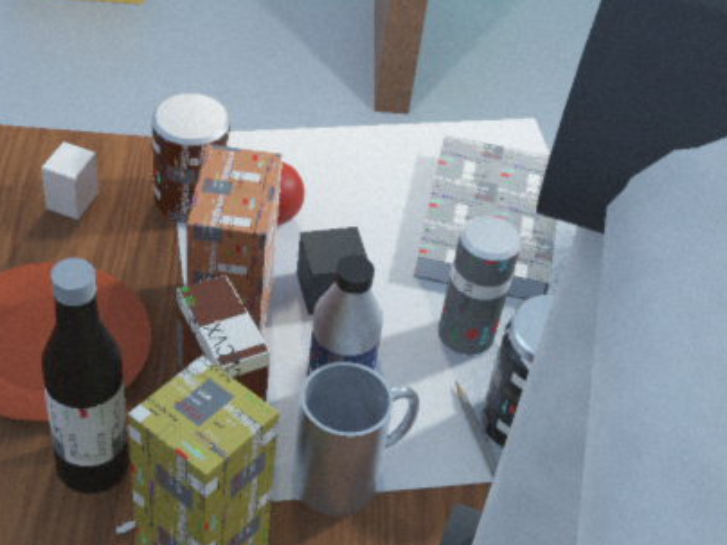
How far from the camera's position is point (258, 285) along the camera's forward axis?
1.026 m

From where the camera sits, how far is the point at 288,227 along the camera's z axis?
1233mm

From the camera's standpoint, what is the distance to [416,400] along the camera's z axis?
99.7 centimetres

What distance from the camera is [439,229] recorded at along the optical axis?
3.975ft

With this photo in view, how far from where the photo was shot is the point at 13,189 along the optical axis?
1.230 m

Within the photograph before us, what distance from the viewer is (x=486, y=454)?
3.465 feet

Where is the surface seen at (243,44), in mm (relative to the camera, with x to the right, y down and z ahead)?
(-244, -465, 2525)

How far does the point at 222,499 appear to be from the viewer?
81.9 centimetres

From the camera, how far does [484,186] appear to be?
4.140 ft

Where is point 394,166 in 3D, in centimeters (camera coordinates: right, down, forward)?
(3.3, -11.2, 131.3)

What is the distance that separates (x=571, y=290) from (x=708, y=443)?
0.520 feet

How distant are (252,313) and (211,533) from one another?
0.260 meters

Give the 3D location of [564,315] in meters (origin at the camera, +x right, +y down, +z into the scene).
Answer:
(0.091, 0.020, 0.569)

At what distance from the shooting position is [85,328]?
872mm
